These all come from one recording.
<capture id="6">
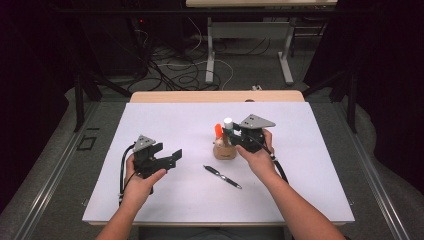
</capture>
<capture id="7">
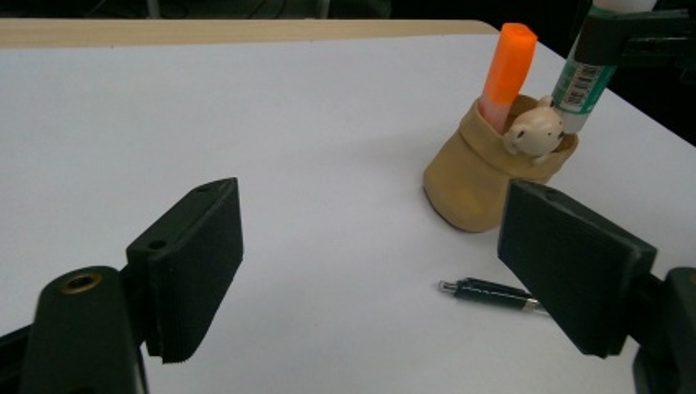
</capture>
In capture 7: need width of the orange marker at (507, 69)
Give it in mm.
20 millimeters
